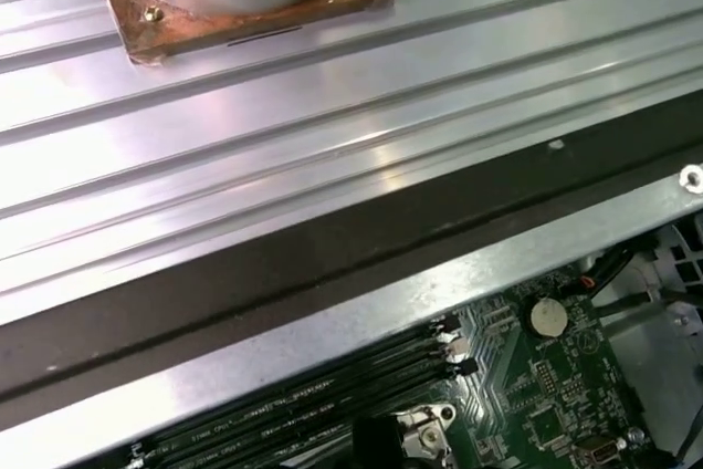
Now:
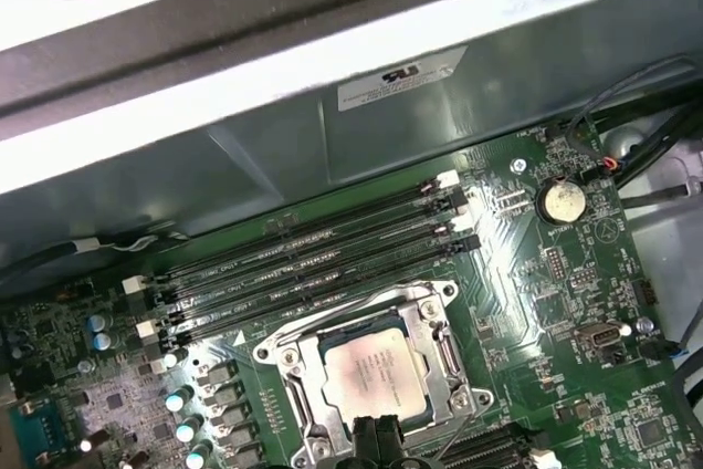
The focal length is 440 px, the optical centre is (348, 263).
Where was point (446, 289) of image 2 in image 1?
[443, 412]
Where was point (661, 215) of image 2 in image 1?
[630, 321]
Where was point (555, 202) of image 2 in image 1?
[540, 319]
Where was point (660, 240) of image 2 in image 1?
[633, 346]
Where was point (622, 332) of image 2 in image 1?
[619, 445]
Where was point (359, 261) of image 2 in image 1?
[355, 390]
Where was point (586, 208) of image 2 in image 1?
[568, 322]
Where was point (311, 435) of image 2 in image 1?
out of view
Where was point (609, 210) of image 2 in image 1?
[587, 322]
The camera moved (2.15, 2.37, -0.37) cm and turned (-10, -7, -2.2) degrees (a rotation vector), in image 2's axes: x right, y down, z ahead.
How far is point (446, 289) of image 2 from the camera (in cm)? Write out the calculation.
In image 1: (443, 412)
Lens distortion: small
Corrected for the turn = (443, 412) rotated by (10, 7, 2.2) degrees = (491, 338)
Disparity in y = 338 - 289 = 49 px
Pixels from centre = 338 - 263 = 75 px
Depth = (focal length · move down - pixels from centre · move ahead) / disparity = (440 · 2.37 - 75 · (-0.37)) / 49 = (1042.8 - (-27.75)) / 49 = 1070.55 / 49 = 21.8 cm
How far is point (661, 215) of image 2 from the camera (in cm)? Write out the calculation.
In image 1: (630, 321)
Lens distortion: small
Corrected for the turn = (630, 321) rotated by (10, 7, 2.2) degrees = (708, 258)
Disparity in x = 708 - 661 = 47 px
Pixels from centre = 708 - 348 = 360 px
Depth = (focal length · move right - pixels from centre · move ahead) / disparity = (440 · 2.15 - 360 · (-0.37)) / 47 = (946 - (-133.2)) / 47 = 1079.2 / 47 = 23.0 cm
